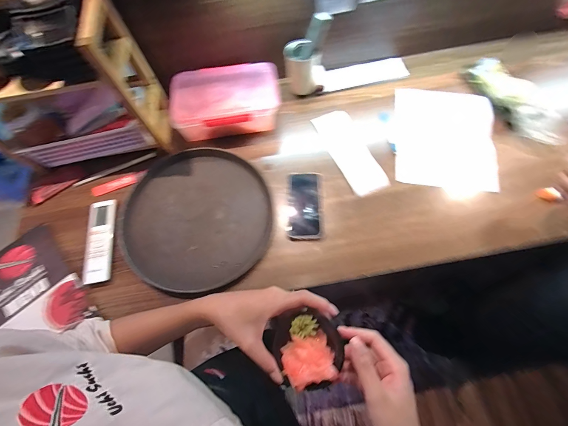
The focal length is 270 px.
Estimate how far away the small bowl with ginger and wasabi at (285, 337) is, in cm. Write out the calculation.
Edges: (308, 307), (308, 390)
Actual span parallel to the image plane ≈ 10.0 cm
Span in the image = 390 - 307 = 83 px
Depth = focal length · actual span / span in the image = 270 · 10.0 / 83 = 32.5 cm
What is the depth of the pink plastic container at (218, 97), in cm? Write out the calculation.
Edges: (168, 109), (280, 93)
Actual span parallel to the image plane ≈ 29.9 cm
Span in the image = √((280 - 168)² + (109 - 93)²) = 113 px
Depth = focal length · actual span / span in the image = 270 · 29.9 / 113 = 71.4 cm
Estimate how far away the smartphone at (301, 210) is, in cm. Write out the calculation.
Edges: (303, 173), (303, 240)
Actual span parallel to the image plane ≈ 15.6 cm
Span in the image = 240 - 173 = 67 px
Depth = focal length · actual span / span in the image = 270 · 15.6 / 67 = 62.9 cm
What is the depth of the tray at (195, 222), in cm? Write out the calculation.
Edges: (118, 224), (273, 224)
Actual span parallel to the image plane ≈ 36.5 cm
Span in the image = 273 - 118 = 155 px
Depth = focal length · actual span / span in the image = 270 · 36.5 / 155 = 63.6 cm
